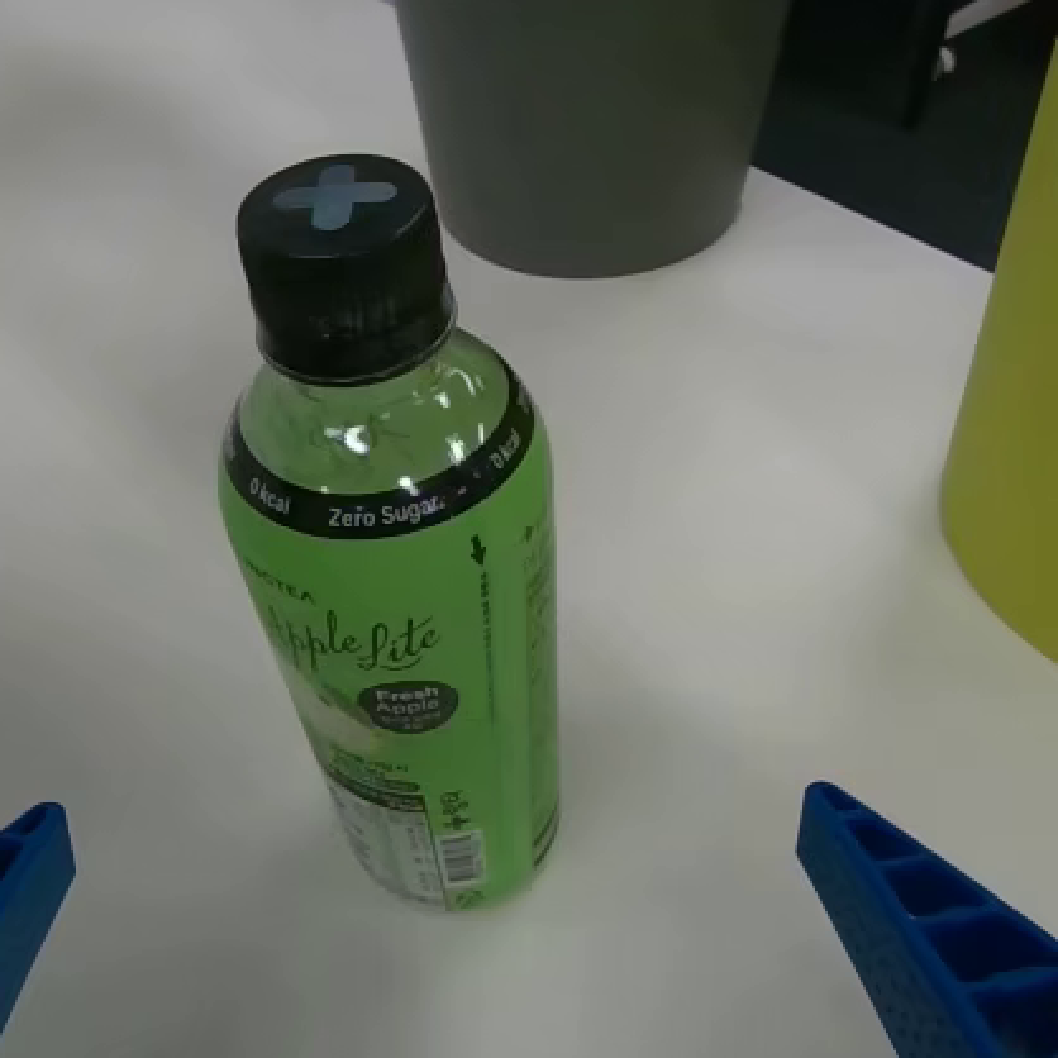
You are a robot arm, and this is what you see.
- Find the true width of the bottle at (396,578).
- The breadth of the bottle at (396,578) is about 5.9 cm.
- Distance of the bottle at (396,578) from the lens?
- The camera is separated from the bottle at (396,578) by 16.7 cm.
